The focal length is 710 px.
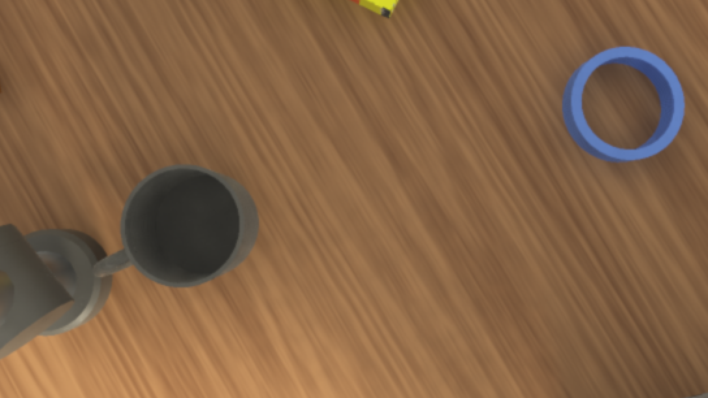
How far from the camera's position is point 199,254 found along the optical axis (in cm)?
57.5

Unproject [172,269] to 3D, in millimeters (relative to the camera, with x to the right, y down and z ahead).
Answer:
(-138, 53, 548)

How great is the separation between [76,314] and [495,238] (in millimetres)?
331

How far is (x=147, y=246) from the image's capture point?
53.9 cm

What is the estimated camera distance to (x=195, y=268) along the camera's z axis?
57.5cm

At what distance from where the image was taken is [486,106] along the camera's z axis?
1.922 feet

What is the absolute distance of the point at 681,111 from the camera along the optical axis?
1.850 feet

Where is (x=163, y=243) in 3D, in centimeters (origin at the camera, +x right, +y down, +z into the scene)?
(-15.3, 3.5, 57.5)

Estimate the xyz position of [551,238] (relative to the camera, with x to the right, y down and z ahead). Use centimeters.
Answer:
(16.2, 3.2, 58.4)

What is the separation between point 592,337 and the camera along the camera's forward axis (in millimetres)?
582

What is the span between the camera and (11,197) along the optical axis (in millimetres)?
578

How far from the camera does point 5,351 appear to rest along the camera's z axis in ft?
1.537

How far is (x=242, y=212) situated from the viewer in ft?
1.624
